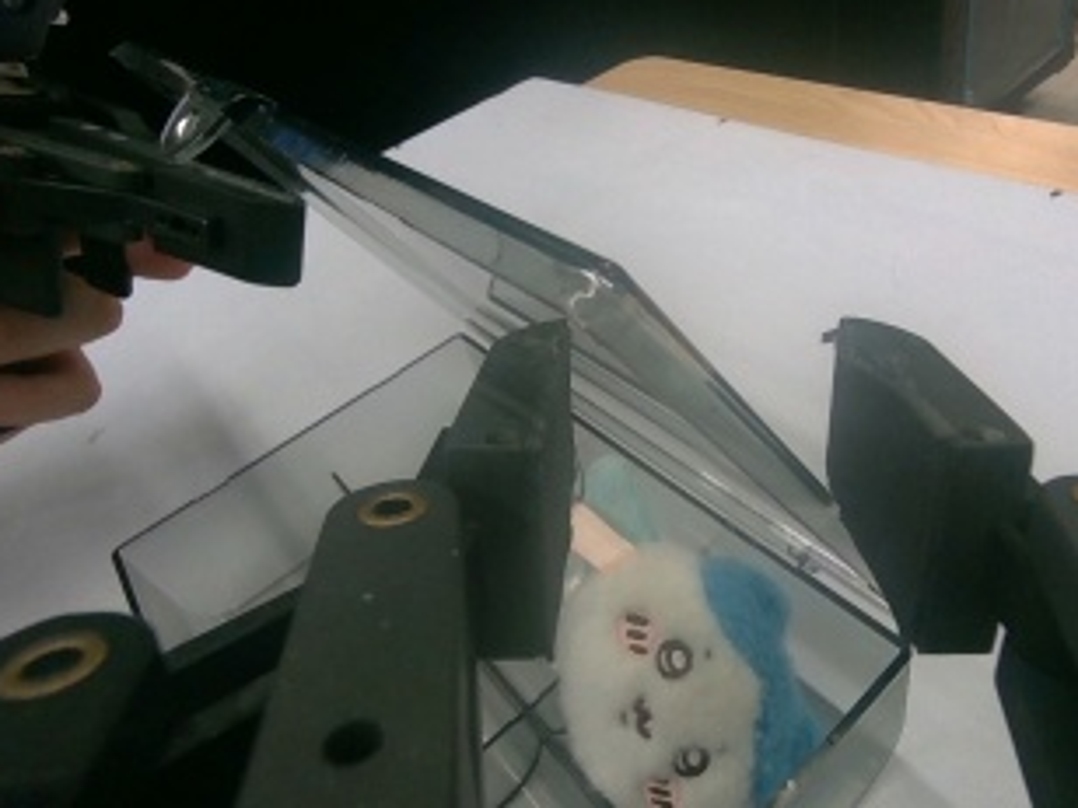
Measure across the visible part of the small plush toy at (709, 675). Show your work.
Physical size ~ 5.1 cm
Edge pixels: (558, 675), (796, 675)
Size in the image = 796 - 558 = 238 px
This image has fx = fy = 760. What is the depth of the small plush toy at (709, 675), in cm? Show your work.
Depth = focal length * physical size / size in the image = 760 * 5.1 / 238 = 16.3 cm
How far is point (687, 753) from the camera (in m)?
0.155
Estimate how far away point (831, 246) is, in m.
0.336
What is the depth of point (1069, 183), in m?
0.374
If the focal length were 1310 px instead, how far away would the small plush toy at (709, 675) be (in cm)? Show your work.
Depth = focal length * physical size / size in the image = 1310 * 5.1 / 238 = 28.1 cm
